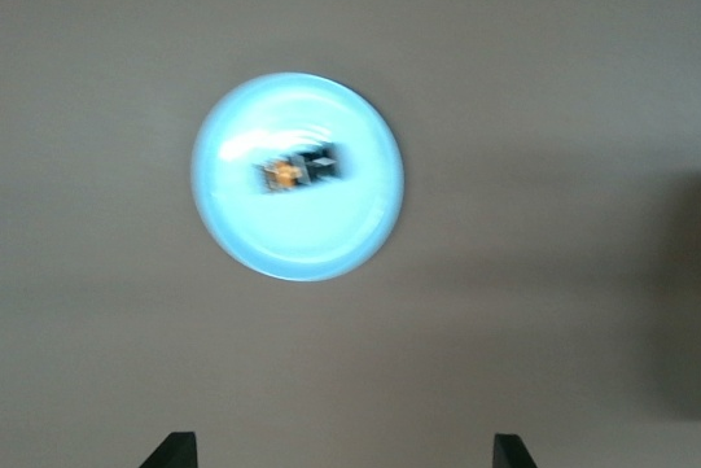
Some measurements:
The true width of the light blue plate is 0.191 m.
